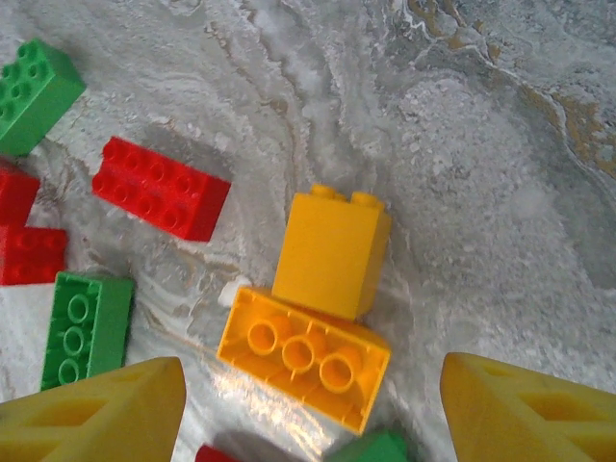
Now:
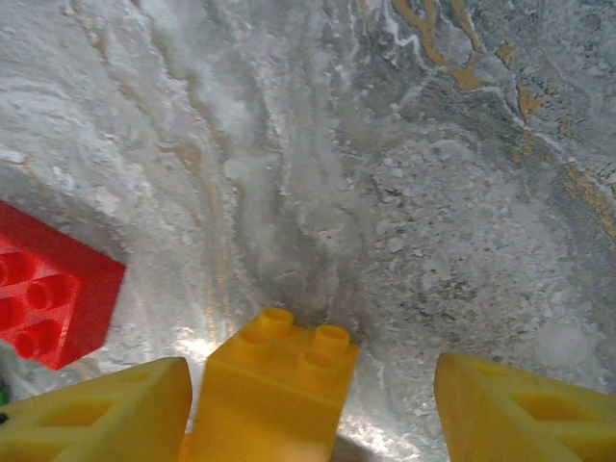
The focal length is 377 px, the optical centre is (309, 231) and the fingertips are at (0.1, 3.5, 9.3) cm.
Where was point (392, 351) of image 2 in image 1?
[414, 220]
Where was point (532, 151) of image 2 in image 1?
[499, 80]
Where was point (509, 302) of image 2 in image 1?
[492, 177]
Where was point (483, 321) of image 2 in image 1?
[476, 192]
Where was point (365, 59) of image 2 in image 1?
[392, 38]
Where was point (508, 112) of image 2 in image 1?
[482, 58]
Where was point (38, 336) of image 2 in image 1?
[177, 213]
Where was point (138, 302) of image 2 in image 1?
[237, 207]
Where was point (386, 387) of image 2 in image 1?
[411, 247]
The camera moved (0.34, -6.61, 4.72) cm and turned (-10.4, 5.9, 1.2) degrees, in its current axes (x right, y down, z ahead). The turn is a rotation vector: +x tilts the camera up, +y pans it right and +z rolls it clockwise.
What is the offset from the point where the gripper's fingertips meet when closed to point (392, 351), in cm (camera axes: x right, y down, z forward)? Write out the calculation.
Match in image 1: (414, 220)
Lens distortion: small
Without the rotation = (414, 220) rotated by (10.4, -5.9, -1.2) degrees = (374, 150)
Disparity in y = 150 - 351 = -201 px
Pixels from centre = 150 - 231 = -81 px
Depth = (focal length * move down - pixels from centre * move ahead) / disparity = (377 * (-6.61) - (-81) * 4.72) / (-201) = (-2491.97 - (-382.32)) / (-201) = -2109.65 / (-201) = 10.5 cm
Right of the camera = (x - centre x) * depth / focal length = (392 - 309) * 10.5 / 377 = 2.3 cm
Down from the camera = (y - centre y) * depth / focal length = (351 - 231) * 10.5 / 377 = 3.3 cm
Offset = (right, down, depth) - fingertips = (2.3, 3.3, 10.5) - (0.1, 3.5, 9.3) = (2.2, -0.2, 1.2) cm
Between the fingers? maybe
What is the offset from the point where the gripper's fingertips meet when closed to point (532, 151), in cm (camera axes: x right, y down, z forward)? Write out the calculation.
Match in image 1: (499, 80)
Lens distortion: small
Without the rotation = (499, 80) rotated by (10.4, -5.9, -1.2) degrees = (464, -1)
Disparity in y = -1 - 151 = -152 px
Pixels from centre = -1 - 231 = -232 px
Depth = (focal length * move down - pixels from centre * move ahead) / disparity = (377 * (-6.61) - (-232) * 4.72) / (-152) = (-2491.97 - (-1095.04)) / (-152) = -1396.93 / (-152) = 9.2 cm
Right of the camera = (x - centre x) * depth / focal length = (532 - 309) * 9.2 / 377 = 5.4 cm
Down from the camera = (y - centre y) * depth / focal length = (151 - 231) * 9.2 / 377 = -2.0 cm
Offset = (right, down, depth) - fingertips = (5.4, -2.0, 9.2) - (0.1, 3.5, 9.3) = (5.3, -5.5, -0.1) cm
Between the fingers? no
